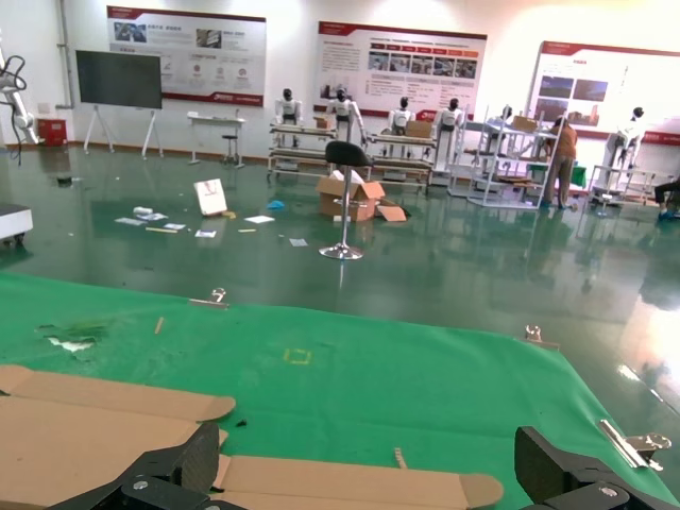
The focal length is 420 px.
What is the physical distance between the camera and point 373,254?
3.55m

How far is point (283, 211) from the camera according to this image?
14.721 feet

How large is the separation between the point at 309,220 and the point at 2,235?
8.224ft

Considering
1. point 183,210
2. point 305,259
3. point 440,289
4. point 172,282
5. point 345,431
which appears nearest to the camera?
point 345,431

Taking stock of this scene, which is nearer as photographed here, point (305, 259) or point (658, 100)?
point (305, 259)

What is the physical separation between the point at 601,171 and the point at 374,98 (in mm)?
3133

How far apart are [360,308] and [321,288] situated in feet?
1.19

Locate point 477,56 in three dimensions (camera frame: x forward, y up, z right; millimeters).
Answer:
(5408, 2631, 1771)

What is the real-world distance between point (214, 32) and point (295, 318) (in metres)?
5.97

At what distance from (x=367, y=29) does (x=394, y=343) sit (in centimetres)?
567.4

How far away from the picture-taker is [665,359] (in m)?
2.23

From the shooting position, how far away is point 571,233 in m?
4.52

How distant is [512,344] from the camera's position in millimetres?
720

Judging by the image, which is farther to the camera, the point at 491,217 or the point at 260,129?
the point at 260,129

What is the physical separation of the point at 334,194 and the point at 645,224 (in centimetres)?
382.3

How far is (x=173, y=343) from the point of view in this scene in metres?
0.64

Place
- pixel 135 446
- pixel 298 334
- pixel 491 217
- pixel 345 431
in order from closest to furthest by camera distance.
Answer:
pixel 135 446
pixel 345 431
pixel 298 334
pixel 491 217

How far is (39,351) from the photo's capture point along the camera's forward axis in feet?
1.91

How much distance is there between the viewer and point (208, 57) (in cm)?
567.1

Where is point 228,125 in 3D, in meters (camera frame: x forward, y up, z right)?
(5.948, 1.890, -1.622)

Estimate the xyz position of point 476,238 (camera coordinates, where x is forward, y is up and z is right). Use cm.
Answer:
(415.9, 19.2, 134.1)

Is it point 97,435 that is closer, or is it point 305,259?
point 97,435

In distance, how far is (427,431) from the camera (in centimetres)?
50.0
